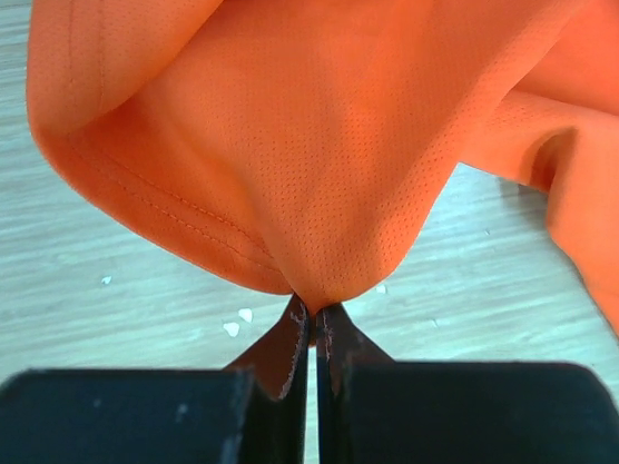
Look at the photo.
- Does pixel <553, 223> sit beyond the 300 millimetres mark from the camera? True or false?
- False
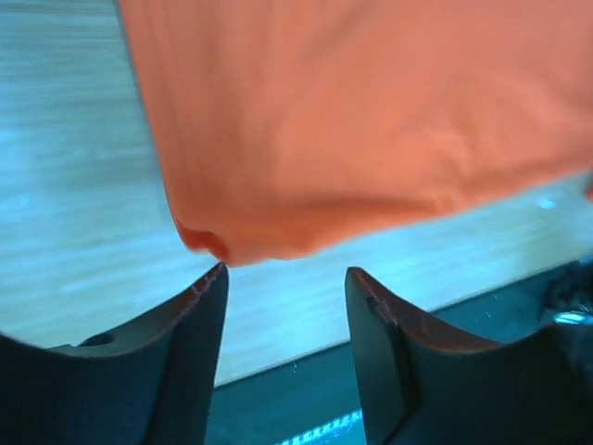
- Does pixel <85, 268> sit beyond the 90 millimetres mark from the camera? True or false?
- True
